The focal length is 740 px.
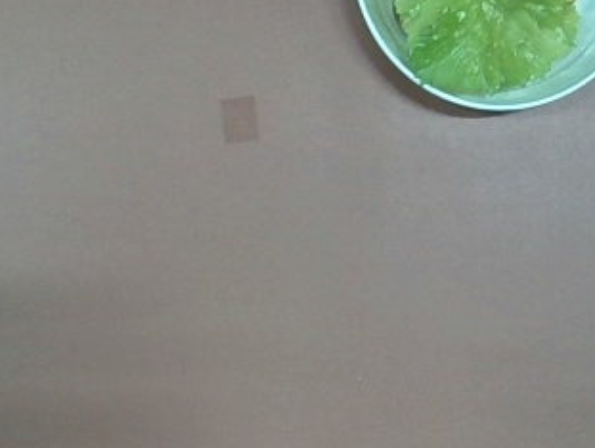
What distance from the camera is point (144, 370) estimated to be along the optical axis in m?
0.526

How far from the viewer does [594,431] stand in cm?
54.5

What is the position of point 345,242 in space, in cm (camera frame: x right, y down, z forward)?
(3.3, 1.4, 53.0)

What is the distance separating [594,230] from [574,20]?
14.4 cm

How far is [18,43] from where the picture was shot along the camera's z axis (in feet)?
1.680

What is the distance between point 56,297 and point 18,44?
17.6 cm

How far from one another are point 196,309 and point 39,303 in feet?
0.371

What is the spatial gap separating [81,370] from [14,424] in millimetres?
66

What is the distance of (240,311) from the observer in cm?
52.8

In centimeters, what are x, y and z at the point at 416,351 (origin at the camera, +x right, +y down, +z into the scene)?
(8.5, 9.3, 53.6)

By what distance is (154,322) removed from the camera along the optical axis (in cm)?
52.5

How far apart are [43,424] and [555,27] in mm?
445

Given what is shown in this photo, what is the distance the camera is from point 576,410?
0.544m

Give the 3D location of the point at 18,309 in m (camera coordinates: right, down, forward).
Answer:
(-0.201, 0.061, 0.520)

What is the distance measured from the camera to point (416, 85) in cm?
52.8

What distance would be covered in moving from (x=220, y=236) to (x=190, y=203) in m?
0.031

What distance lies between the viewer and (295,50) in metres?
0.523

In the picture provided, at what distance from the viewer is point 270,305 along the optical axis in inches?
20.84
